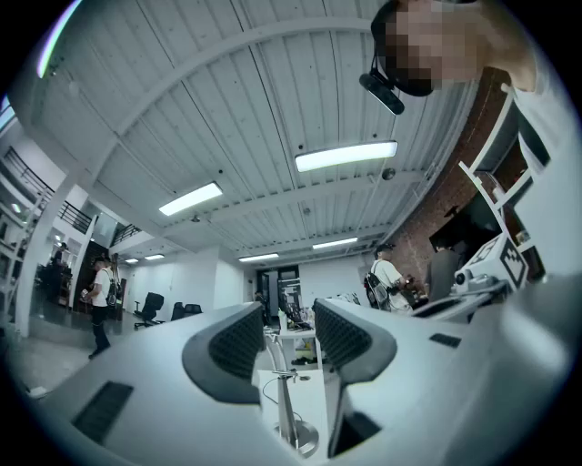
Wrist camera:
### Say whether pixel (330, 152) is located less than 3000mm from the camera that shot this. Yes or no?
Yes

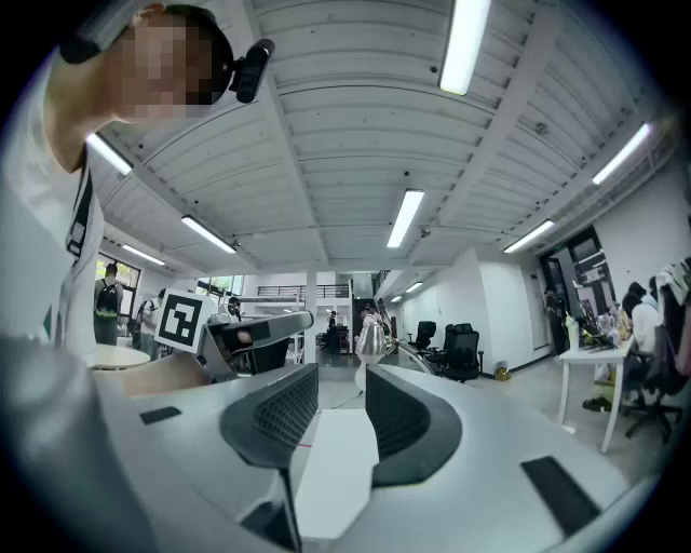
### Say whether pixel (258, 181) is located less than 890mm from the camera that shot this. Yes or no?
No

